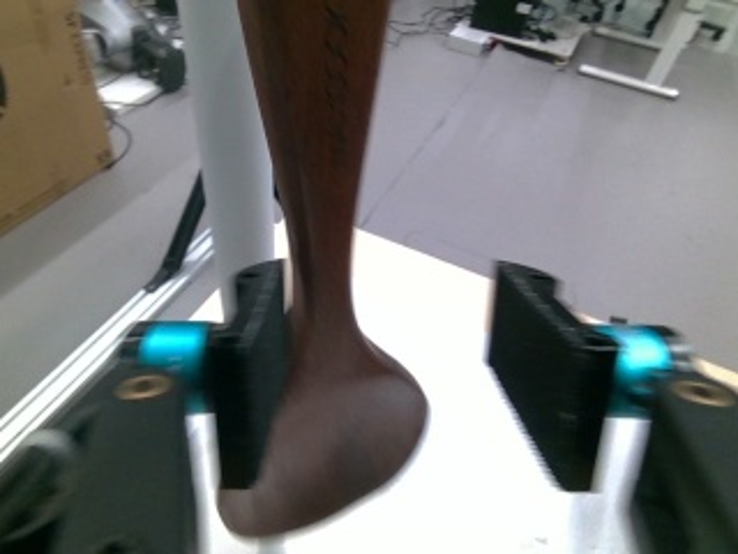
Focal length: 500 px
Input: Estimate the camera's range to the point at 114,93. Report lengths in metres. Digits only.
Output: 1.94
Input: What's the distance to the point at 467,252 from the camera position? Report lengths in metres. Digits only.
Output: 1.55
Input: Less than 5.2 m from the camera: is that where the point at 174,93 is? (Y/N)
Output: Y
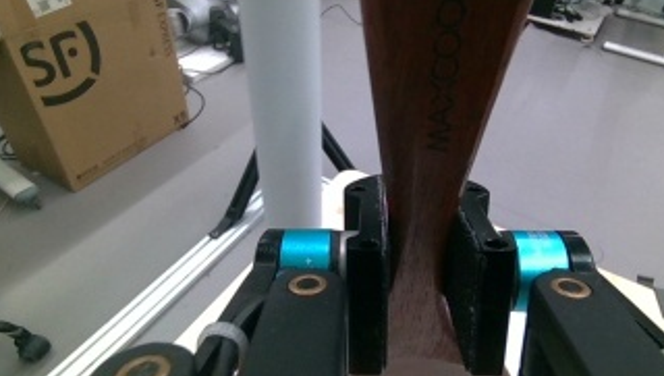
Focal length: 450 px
Input: Estimate the camera's range to the point at 590,36. Report lengths in metres. Digits only.
Output: 2.58
Input: What's the distance to the point at 652,252 from the camera position? Report lengths in metres. Digits only.
Output: 1.32
Input: Less than 2 m from the camera: is that where the point at 46,341 is? (Y/N)
Output: Y
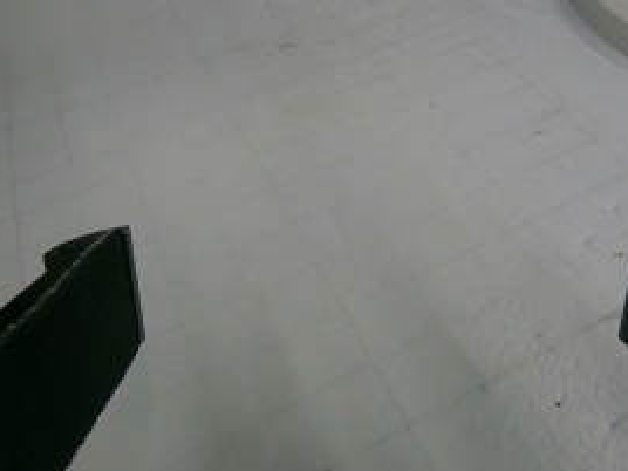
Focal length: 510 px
Input: Estimate the camera's range to the point at 83,24. Report lengths in metres. Digits only.
Output: 0.29
Input: What's the distance to the point at 425,169 from the camera position? Report lengths in metres. Digits only.
Output: 0.19
Input: Less than 0.1 m from the camera: is that where the point at 385,155 is? (Y/N)
Output: N
